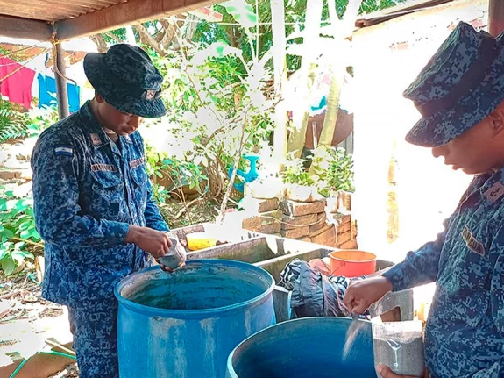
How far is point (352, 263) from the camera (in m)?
3.240
